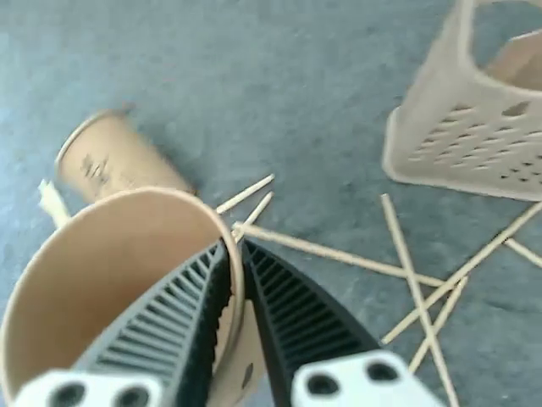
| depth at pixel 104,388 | 7.1 centimetres |
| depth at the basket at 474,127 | 21.5 centimetres |
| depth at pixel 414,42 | 34.8 centimetres |
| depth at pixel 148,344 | 8.8 centimetres |
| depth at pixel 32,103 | 36.5 centimetres |
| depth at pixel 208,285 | 10.9 centimetres |
